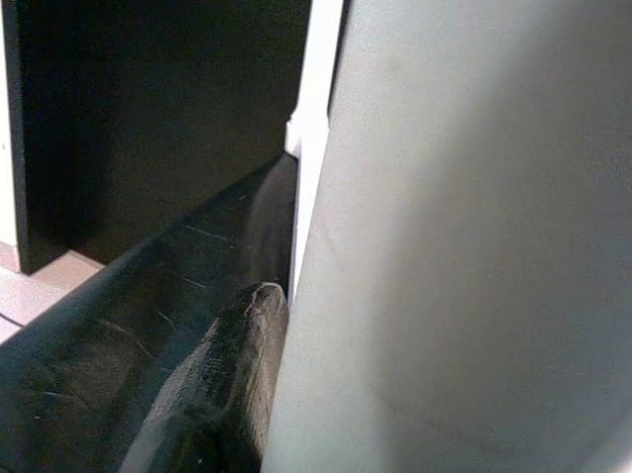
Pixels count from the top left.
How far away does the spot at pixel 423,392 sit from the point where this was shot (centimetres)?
6.0 centimetres

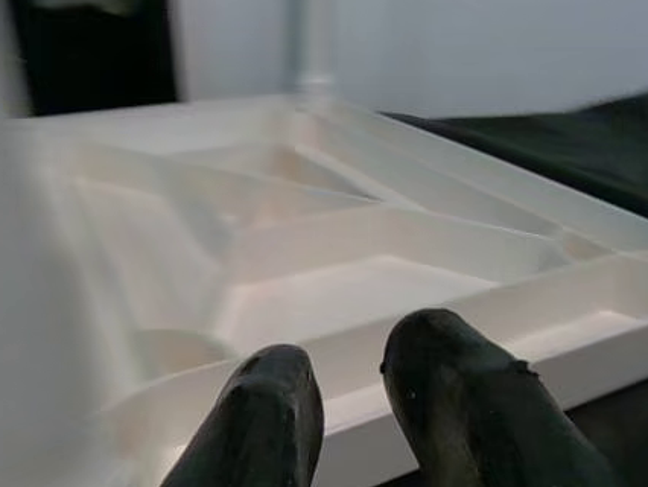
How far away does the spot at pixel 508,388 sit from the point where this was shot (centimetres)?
7.2 centimetres

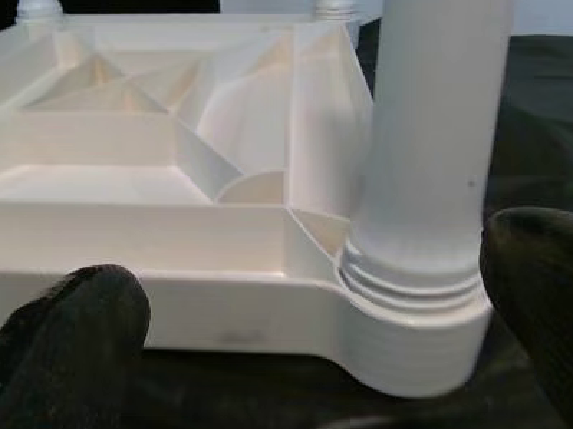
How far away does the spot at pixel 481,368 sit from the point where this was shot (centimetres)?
20.5 centimetres

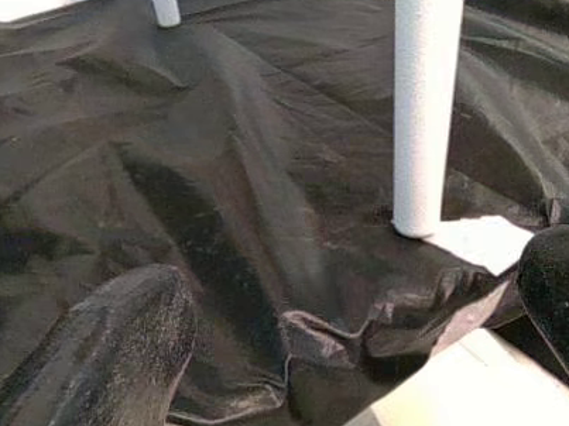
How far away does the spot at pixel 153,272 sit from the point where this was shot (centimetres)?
9.4 centimetres

